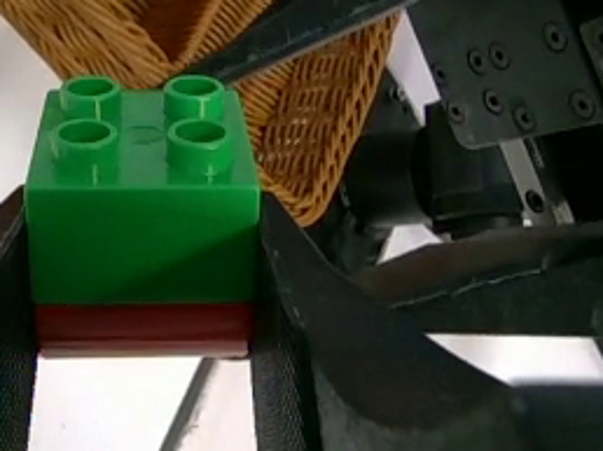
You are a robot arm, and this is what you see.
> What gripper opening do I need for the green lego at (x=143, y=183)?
About 1.2 inches.
